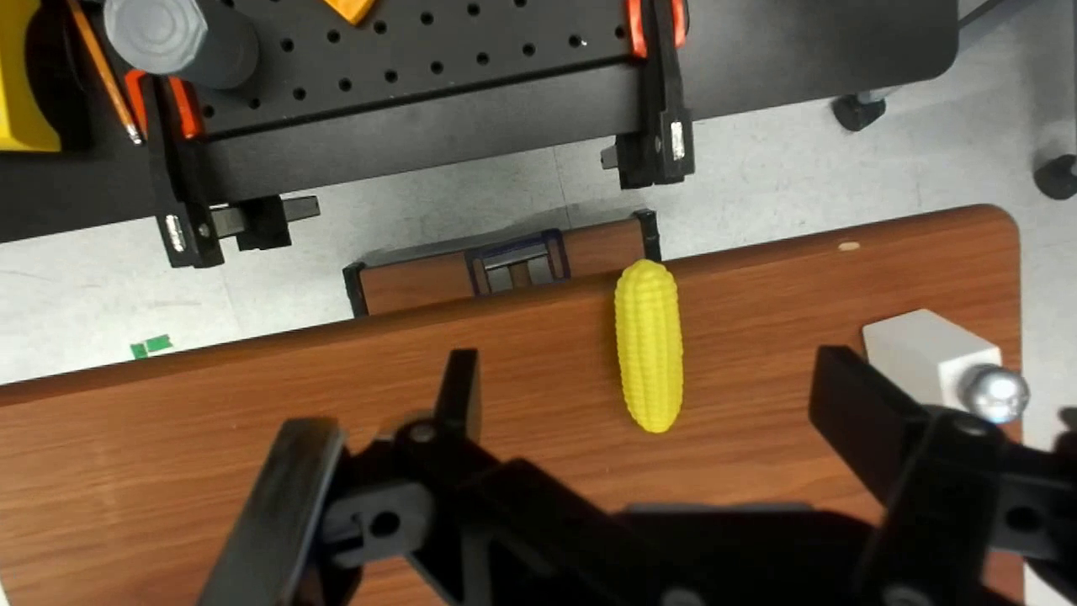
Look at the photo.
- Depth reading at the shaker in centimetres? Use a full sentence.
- Seen from the camera, the shaker lies at a depth of 29.4 centimeters.
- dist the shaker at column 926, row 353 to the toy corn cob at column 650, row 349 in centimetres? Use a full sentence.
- The 3D distance between the shaker and the toy corn cob comes to 12.9 centimeters.
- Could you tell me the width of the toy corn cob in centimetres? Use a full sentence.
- The true width of the toy corn cob is 3.3 centimeters.
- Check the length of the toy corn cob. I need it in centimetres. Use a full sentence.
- Tip to tip, the toy corn cob measures about 9.3 centimeters.
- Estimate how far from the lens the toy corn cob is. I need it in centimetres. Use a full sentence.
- In this image, the depth of the toy corn cob is roughly 31.1 centimeters.
